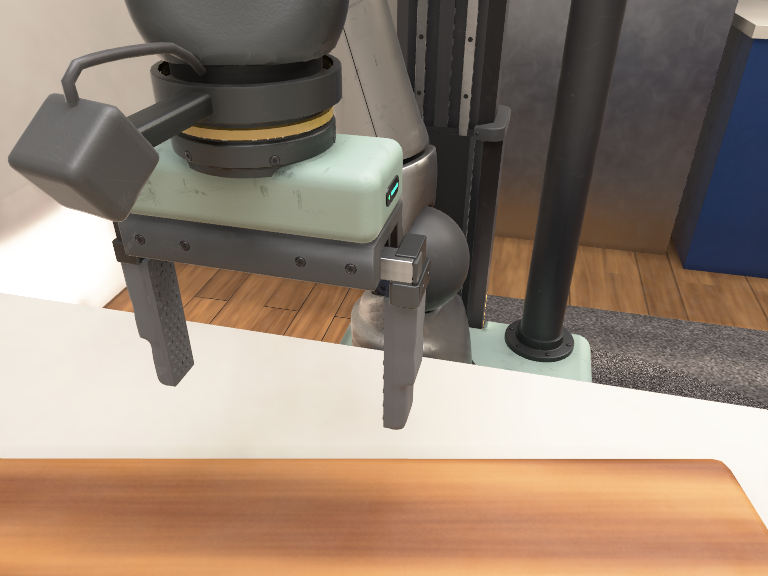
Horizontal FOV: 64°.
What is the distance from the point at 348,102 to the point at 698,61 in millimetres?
1984

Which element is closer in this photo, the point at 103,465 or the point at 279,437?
the point at 103,465

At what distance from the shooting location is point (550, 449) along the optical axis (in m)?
0.39

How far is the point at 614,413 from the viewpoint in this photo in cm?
42.0

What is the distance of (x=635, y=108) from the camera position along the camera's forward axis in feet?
7.26

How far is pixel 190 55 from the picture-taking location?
19.5cm

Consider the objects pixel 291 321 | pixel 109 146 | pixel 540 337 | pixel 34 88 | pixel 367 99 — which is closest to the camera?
pixel 109 146

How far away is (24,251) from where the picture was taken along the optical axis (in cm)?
174.1

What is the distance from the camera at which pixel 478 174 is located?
2.397ft

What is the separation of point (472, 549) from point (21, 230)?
5.877 ft

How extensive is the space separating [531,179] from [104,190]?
94.69 inches

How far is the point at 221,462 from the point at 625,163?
2.28 m

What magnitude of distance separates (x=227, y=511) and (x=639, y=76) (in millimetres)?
2249

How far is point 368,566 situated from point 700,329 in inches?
78.63

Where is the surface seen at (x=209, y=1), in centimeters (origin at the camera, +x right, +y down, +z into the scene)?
(-5.6, -9.2, 19.7)

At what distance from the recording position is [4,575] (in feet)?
0.95

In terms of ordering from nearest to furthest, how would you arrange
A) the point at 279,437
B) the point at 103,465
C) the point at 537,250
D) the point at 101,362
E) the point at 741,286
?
the point at 103,465
the point at 279,437
the point at 101,362
the point at 537,250
the point at 741,286

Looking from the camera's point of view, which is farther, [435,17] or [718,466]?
[435,17]

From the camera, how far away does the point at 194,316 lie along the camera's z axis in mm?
2074

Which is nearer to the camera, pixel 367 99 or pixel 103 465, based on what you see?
pixel 103 465

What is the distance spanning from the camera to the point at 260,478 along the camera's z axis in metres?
0.34

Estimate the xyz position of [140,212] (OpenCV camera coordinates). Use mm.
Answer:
(-99, -31, 249)

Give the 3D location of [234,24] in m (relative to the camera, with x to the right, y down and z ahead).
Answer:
(-0.048, -0.085, 0.199)
